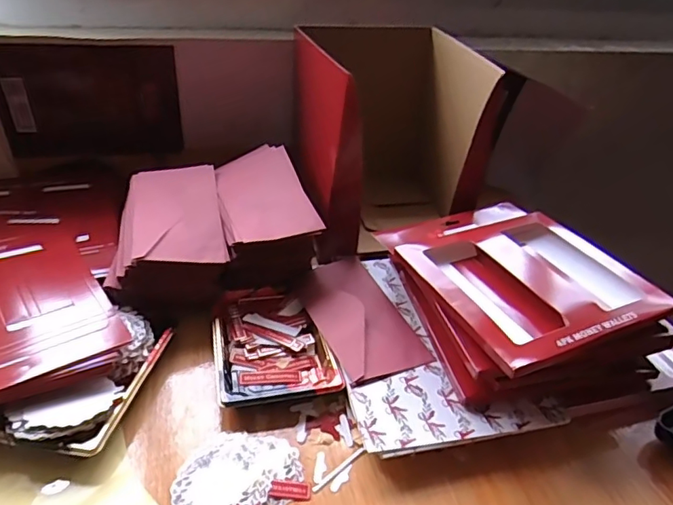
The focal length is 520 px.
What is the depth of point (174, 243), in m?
0.558
